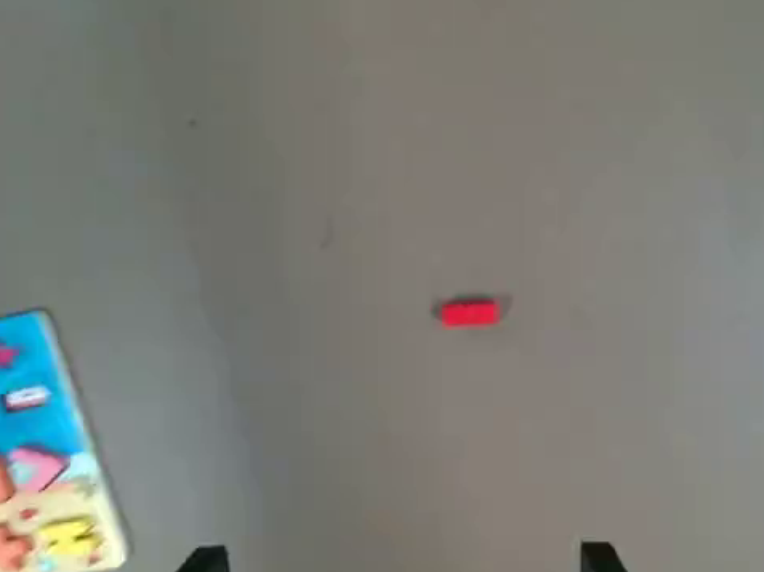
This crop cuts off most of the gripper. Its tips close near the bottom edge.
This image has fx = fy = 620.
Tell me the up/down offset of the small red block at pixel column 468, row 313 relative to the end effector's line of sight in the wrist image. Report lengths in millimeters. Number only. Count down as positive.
-43

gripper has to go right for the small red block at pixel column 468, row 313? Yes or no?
Yes

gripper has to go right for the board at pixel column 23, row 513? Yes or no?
No

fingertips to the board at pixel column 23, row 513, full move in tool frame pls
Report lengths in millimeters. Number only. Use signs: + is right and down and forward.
-274, 95, 245

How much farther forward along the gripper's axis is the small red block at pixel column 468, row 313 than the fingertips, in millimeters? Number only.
200

